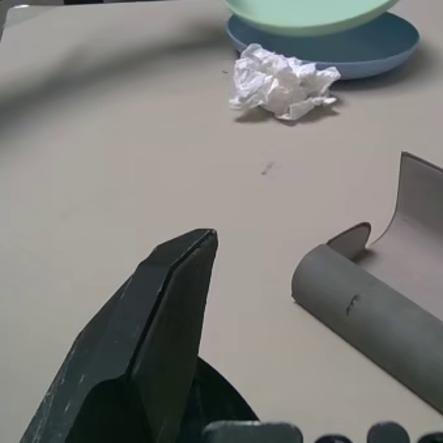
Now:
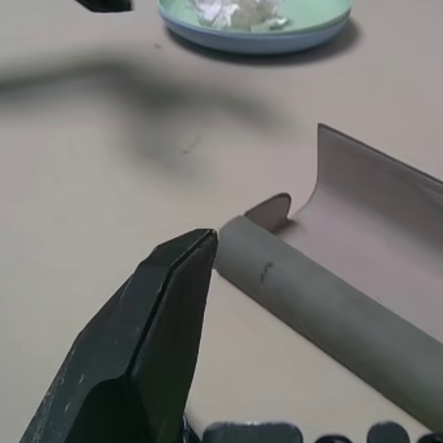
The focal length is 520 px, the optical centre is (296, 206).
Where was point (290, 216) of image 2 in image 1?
[368, 245]
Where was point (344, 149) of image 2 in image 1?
[428, 178]
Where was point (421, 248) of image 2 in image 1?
out of view
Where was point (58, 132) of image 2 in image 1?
[135, 153]
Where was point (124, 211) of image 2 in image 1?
hidden
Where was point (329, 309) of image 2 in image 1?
[421, 344]
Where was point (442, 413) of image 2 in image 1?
out of view
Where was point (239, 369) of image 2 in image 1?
[325, 402]
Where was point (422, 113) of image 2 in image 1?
out of view
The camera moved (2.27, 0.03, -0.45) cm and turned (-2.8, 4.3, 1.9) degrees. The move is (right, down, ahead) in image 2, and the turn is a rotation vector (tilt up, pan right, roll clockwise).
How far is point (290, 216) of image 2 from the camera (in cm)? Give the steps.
Same point in image 1: (368, 245)
Lens distortion: small
With the camera's turn undone = (368, 245) rotated by (2.8, -4.3, -1.9) degrees = (329, 218)
Shift in x = 329 - 290 = 39 px
Pixels from centre = 329 - 296 = 33 px
Depth = (focal length × move right - pixels from centre × move ahead) / shift = (520 × 2.27 - 33 × (-0.45)) / 39 = (1180.4 - (-14.85)) / 39 = 1195.25 / 39 = 30.6 cm
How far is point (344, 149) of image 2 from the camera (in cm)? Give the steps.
Same point in image 1: (428, 178)
Lens distortion: small
With the camera's turn undone = (428, 178) rotated by (2.8, -4.3, -1.9) degrees = (386, 149)
Shift in x = 386 - 344 = 42 px
Pixels from centre = 386 - 296 = 90 px
Depth = (focal length × move right - pixels from centre × move ahead) / shift = (520 × 2.27 - 90 × (-0.45)) / 42 = (1180.4 - (-40.5)) / 42 = 1220.9 / 42 = 29.1 cm
